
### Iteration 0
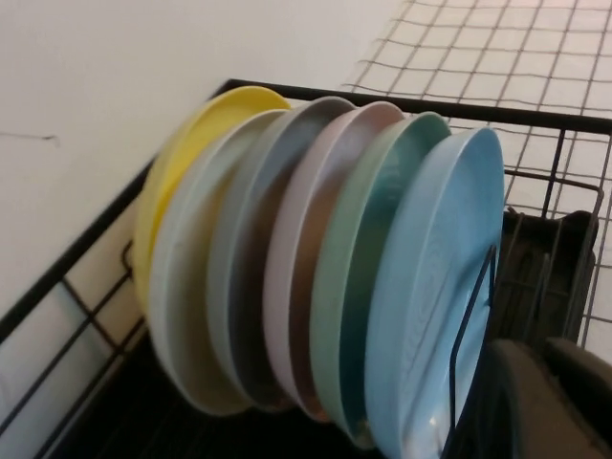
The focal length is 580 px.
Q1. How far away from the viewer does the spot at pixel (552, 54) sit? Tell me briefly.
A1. Looks like 73.2 cm.


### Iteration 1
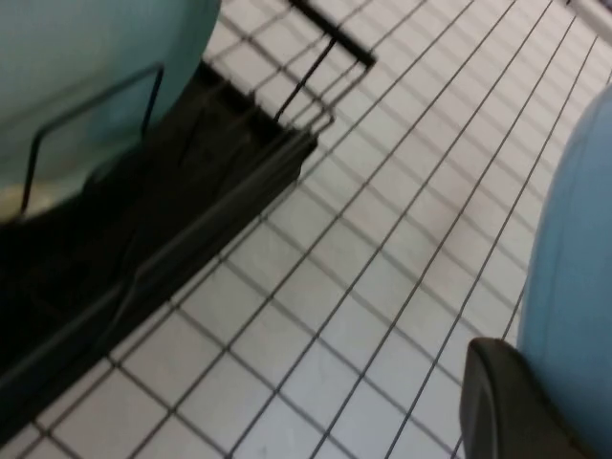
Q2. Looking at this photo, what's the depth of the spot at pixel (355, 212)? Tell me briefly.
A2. Looks like 53.0 cm.

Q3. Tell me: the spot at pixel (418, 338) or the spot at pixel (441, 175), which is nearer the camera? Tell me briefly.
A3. Pretty sure it's the spot at pixel (418, 338).

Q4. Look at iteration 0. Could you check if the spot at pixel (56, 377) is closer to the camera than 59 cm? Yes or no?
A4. Yes.

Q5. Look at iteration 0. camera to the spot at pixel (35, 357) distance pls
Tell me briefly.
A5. Approximately 41.9 cm.

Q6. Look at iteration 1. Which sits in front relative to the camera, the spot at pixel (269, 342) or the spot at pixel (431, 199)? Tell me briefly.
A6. The spot at pixel (269, 342), it seems.

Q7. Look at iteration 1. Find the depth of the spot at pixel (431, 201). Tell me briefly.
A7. Looks like 58.7 cm.

